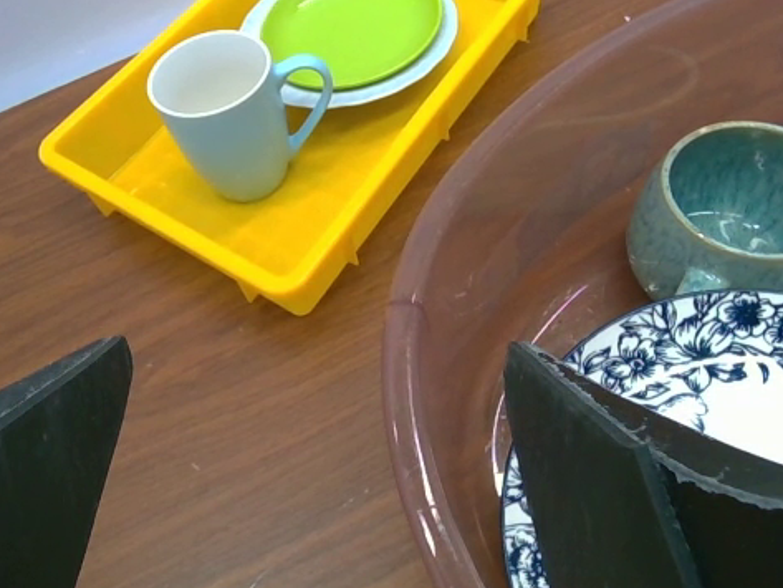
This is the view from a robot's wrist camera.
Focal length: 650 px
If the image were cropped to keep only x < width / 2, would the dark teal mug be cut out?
yes
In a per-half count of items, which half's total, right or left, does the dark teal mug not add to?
left
